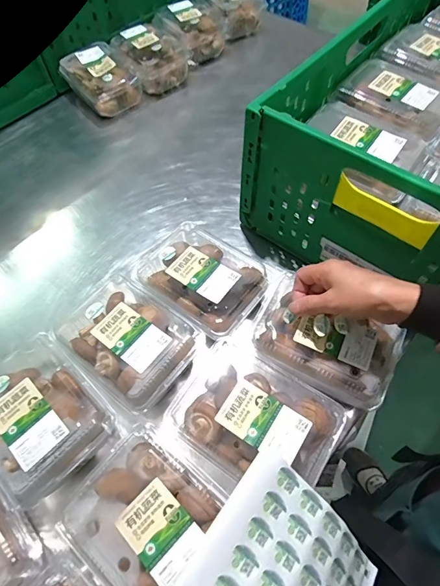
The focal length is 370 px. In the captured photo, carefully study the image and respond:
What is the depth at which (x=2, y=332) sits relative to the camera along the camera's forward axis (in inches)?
21.68

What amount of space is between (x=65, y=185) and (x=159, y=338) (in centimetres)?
43.4

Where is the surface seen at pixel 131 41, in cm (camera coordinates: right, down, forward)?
(-19.5, -55.5, 81.8)

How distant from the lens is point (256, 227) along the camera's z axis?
60.7 cm

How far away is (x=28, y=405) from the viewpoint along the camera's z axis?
415 mm

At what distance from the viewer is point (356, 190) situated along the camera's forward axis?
434 mm

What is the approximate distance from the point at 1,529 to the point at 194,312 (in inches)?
11.78

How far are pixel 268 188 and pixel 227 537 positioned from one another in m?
0.420

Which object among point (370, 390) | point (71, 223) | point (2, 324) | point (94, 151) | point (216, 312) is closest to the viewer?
point (370, 390)

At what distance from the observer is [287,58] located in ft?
2.848

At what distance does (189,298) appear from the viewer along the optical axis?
0.484 meters

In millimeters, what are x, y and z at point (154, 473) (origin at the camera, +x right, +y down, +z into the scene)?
(-74, 203, 418)

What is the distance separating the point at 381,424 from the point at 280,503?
101.1 cm

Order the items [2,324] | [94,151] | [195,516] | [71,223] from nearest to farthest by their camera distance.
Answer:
[195,516], [2,324], [71,223], [94,151]

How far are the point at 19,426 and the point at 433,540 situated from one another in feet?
1.388

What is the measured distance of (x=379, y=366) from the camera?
0.436 meters

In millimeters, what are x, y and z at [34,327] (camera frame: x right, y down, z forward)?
(-275, 51, 548)

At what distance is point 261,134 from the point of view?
1.540ft

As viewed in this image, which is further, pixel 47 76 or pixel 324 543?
pixel 47 76

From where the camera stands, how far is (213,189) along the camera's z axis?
689 millimetres

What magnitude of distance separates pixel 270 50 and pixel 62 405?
0.924 meters

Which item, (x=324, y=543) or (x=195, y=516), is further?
(x=195, y=516)

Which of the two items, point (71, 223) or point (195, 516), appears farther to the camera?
point (71, 223)
